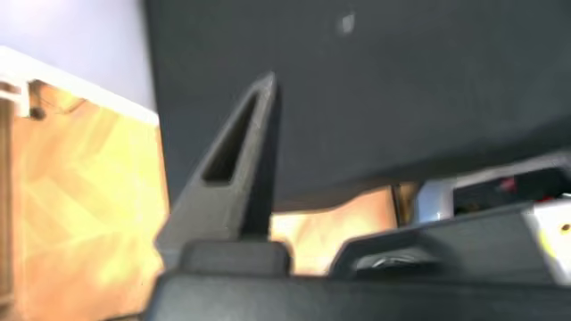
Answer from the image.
**I want the one farther from the camera, the surface at [377, 110] or the surface at [75, 123].**
The surface at [75, 123].

**If I'm looking through this camera, how far away is the surface at [84, 149]? Roughly is fine.**
20 inches.

**Give me the direct distance from the surface at [398, 162] to the surface at [84, 149]. Roughly is fine.**
20 inches.

**farther from camera: the surface at [529, 52] or the surface at [15, 127]?**
The surface at [15, 127].

**distance the surface at [15, 127] and the surface at [75, 123]
Roughly is fine.**
6 inches.

**Give me the depth of the surface at [398, 162]. Roughly is fine.**
8 inches.

**Does the gap between the lens and the surface at [67, 103] exceed 51 inches?**
No.

